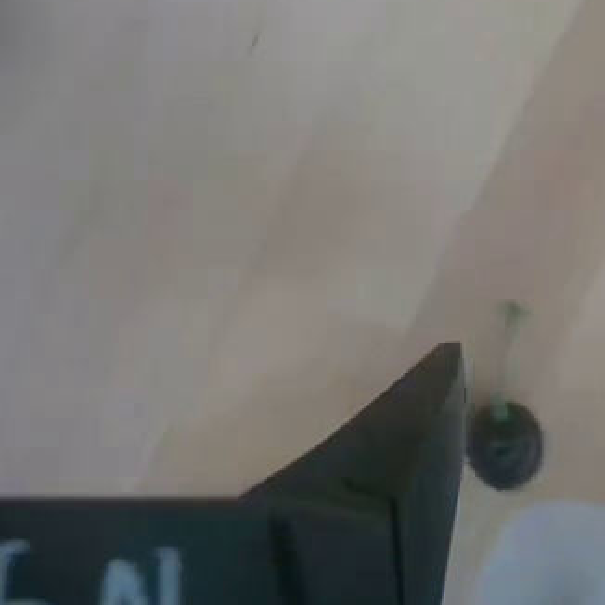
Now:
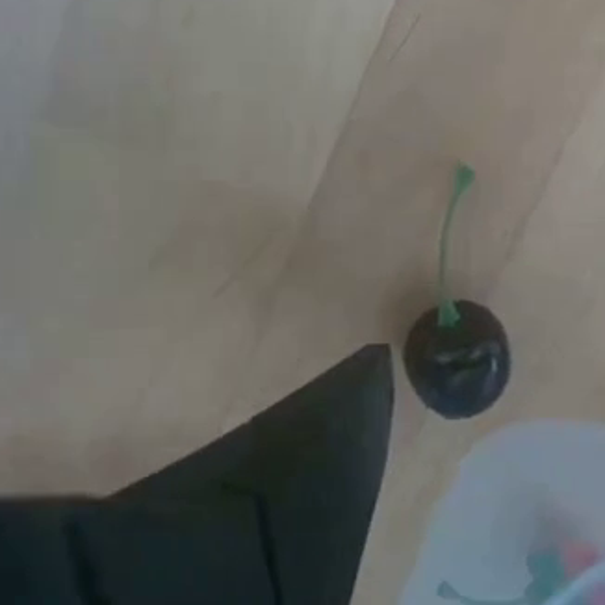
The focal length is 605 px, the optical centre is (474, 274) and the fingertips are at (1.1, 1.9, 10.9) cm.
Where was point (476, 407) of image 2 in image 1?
[517, 482]
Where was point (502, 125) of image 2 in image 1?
[541, 276]
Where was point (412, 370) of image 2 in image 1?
[473, 451]
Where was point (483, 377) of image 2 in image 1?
[524, 460]
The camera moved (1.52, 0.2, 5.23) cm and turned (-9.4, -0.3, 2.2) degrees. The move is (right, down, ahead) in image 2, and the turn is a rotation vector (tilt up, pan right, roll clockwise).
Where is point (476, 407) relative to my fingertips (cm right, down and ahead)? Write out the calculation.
Same point in image 1: (517, 482)
Lens distortion: small
Without the rotation = (517, 482) rotated by (9.4, 0.3, -2.2) degrees = (524, 374)
Disparity in x = 524 - 476 = 48 px
Pixels from centre = 524 - 474 = 50 px
Depth = (focal length × move right - pixels from centre × move ahead) / disparity = (605 × 1.52 - 50 × 5.23) / 48 = (919.6 - 261.5) / 48 = 658.1 / 48 = 13.7 cm
Right of the camera = (x - centre x) × depth / focal length = (476 - 474) × 13.7 / 605 = 0.0 cm
Down from the camera = (y - centre y) × depth / focal length = (407 - 274) × 13.7 / 605 = 3.0 cm
Offset = (right, down, depth) - fingertips = (0.0, 3.0, 13.7) - (1.1, 1.9, 10.9) = (-1.1, 1.1, 2.8) cm
Is that point where the fingertips would close? no
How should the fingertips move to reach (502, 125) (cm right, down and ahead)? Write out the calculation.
Same point in image 1: (541, 276)
Lens distortion: small
Without the rotation = (541, 276) rotated by (9.4, 0.3, -2.2) degrees = (543, 173)
Disparity in y = 173 - 125 = 48 px
Pixels from centre = 173 - 274 = -101 px
Depth = (focal length × move down - pixels from centre × move ahead) / disparity = (605 × 0.2 - (-101) × 5.23) / 48 = (121 - (-528.23)) / 48 = 649.23 / 48 = 13.5 cm
Right of the camera = (x - centre x) × depth / focal length = (502 - 474) × 13.5 / 605 = 0.6 cm
Down from the camera = (y - centre y) × depth / focal length = (125 - 274) × 13.5 / 605 = -3.3 cm
Offset = (right, down, depth) - fingertips = (0.6, -3.3, 13.5) - (1.1, 1.9, 10.9) = (-0.5, -5.2, 2.6) cm
Is that point where the fingertips would close? no
